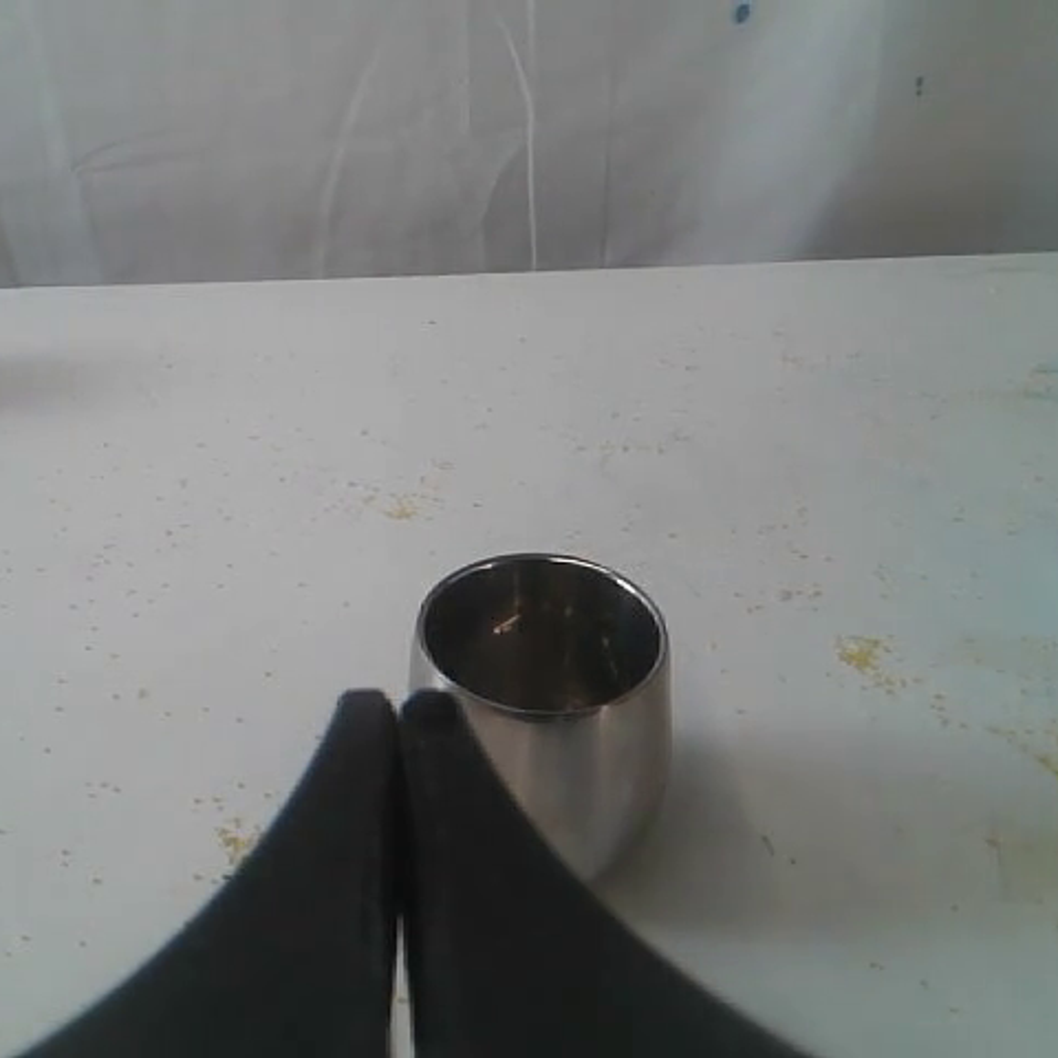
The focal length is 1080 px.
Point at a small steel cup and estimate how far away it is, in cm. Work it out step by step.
Pixel: (549, 649)
Edges: (466, 569), (663, 795)
Apparent span = √((663 - 466)² + (795 - 569)²) = 300 px
Actual span ≈ 8.4 cm
Depth = focal length · actual span / apparent span = 1080 · 8.4 / 300 = 30.2 cm
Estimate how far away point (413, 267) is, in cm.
79.1
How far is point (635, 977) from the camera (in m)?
0.067
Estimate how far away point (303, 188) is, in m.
0.764
